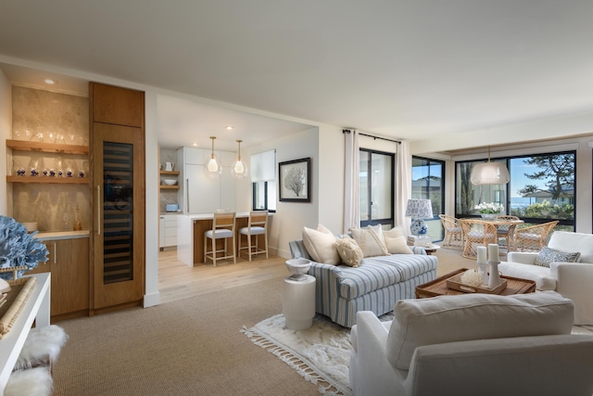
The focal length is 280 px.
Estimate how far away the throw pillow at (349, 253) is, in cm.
308.3
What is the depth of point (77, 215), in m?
3.24
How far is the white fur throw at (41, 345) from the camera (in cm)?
133.5
